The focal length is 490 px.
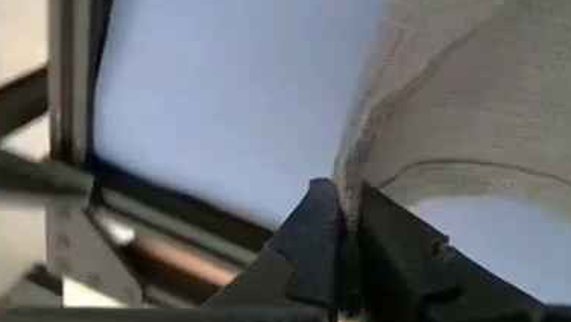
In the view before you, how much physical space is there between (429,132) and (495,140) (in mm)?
25

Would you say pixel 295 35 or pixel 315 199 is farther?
pixel 295 35

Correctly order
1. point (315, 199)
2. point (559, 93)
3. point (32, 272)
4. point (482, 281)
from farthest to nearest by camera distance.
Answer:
1. point (32, 272)
2. point (559, 93)
3. point (315, 199)
4. point (482, 281)

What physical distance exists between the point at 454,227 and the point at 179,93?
125 mm

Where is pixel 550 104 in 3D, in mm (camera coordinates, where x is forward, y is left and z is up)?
(169, -94, 20)

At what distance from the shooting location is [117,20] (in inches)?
7.68

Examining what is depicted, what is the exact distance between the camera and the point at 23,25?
4.106ft

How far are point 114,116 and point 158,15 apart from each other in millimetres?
54

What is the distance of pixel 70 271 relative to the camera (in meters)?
0.268

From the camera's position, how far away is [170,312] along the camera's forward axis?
3.7cm

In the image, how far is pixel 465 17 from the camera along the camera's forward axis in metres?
0.159

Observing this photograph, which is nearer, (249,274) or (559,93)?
(249,274)

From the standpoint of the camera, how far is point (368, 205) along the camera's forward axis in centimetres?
9.1

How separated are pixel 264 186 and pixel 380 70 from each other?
0.073 meters

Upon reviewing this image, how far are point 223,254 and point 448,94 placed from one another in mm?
123

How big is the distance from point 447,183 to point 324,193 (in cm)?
11.0

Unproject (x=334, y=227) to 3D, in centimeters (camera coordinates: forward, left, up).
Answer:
(8.1, -0.8, -1.1)

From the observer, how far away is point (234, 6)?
7.02 inches

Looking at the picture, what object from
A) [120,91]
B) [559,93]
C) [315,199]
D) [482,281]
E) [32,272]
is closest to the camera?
[482,281]

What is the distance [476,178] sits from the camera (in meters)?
0.189

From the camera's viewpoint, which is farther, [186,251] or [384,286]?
[186,251]

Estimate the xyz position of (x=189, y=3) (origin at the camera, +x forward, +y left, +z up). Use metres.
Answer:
(0.183, 0.036, 0.059)

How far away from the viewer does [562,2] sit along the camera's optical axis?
151 millimetres
